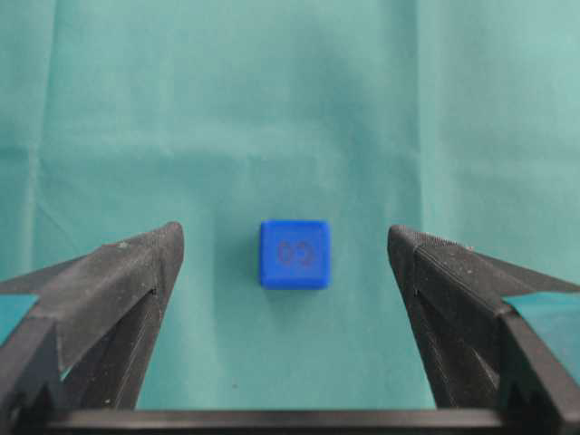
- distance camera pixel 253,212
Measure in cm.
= 36.2
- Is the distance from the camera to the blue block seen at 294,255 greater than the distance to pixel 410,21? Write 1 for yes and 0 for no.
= 0
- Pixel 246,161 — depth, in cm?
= 36.7
